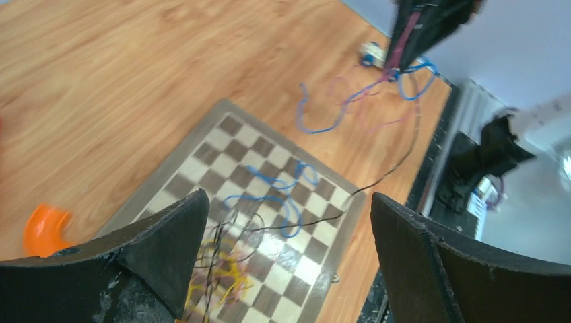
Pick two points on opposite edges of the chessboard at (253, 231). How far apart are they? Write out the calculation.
True span ≈ 28.6 cm
Opposite edges: (164, 162), (328, 289)
Apparent span = √((328 − 164)² + (289 − 162)²) = 207 px
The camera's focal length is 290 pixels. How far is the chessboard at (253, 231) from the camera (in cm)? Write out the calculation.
Distance = focal length × true span ÷ apparent span = 290 × 28.6 ÷ 207 = 40.1 cm
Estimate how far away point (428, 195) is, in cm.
56.3
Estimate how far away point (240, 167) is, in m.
0.428
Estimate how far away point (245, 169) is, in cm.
43.0
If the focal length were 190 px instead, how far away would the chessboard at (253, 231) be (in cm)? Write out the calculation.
Distance = focal length × true span ÷ apparent span = 190 × 28.6 ÷ 207 = 26.3 cm
